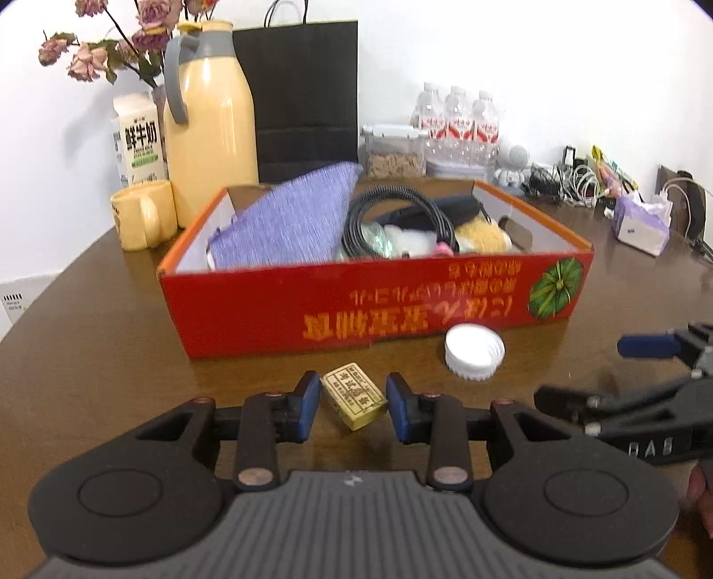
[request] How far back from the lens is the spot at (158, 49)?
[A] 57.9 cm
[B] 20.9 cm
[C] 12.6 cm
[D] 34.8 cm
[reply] [D] 34.8 cm
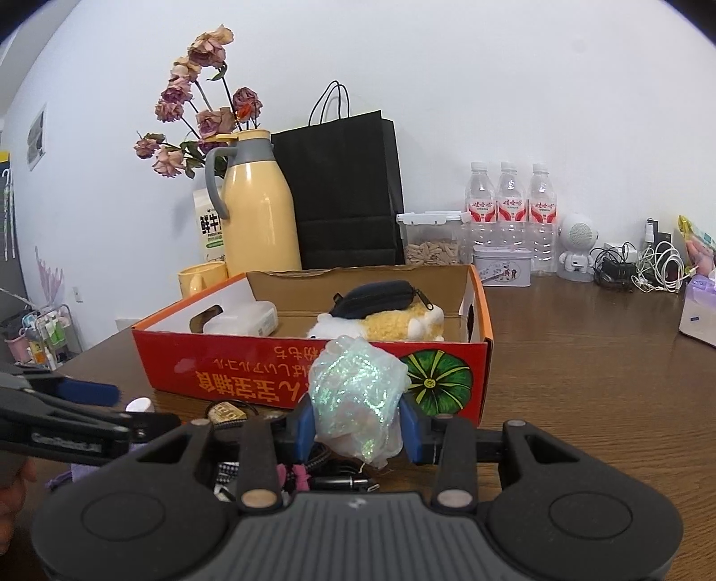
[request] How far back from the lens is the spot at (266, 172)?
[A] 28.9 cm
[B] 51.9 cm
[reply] [B] 51.9 cm
